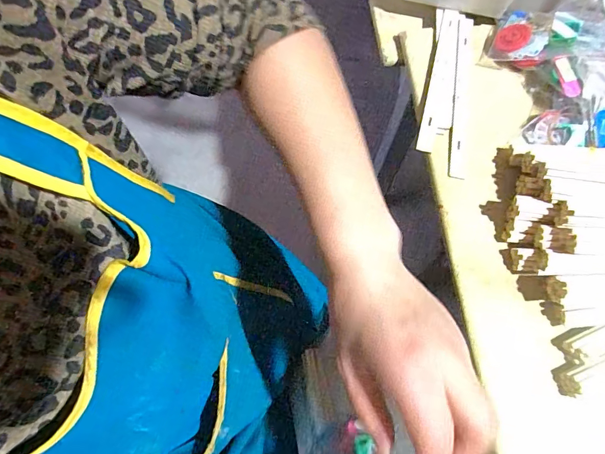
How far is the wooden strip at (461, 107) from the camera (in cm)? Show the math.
Edge pixels: (465, 17), (456, 179)
Physical size ≈ 16.8 cm
Size in pixels = √((465 − 456)² + (179 − 17)²) = 162 px
Focal length ≈ 410 px
Depth = focal length × physical size ÷ size in pixels = 410 × 16.8 ÷ 162 = 42.5 cm
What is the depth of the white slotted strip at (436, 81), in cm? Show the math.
Edge pixels: (452, 10), (430, 152)
Physical size ≈ 15.0 cm
Size in pixels = √((452 − 430)² + (152 − 10)²) = 144 px
Depth = focal length × physical size ÷ size in pixels = 410 × 15.0 ÷ 144 = 42.7 cm
